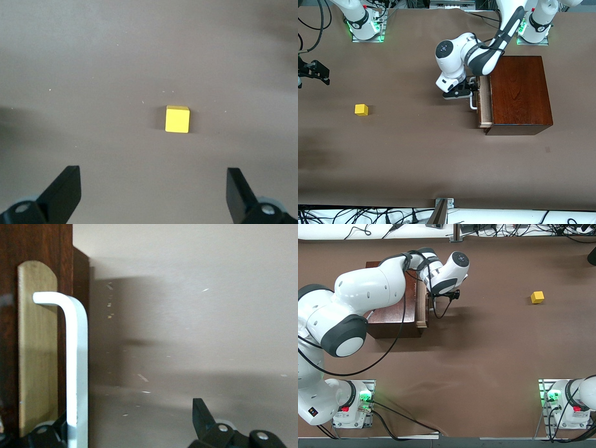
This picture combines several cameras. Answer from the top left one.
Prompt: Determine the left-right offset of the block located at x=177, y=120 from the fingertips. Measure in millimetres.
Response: 25 millimetres to the right

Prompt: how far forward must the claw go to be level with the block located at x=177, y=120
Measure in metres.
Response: about 0.366 metres

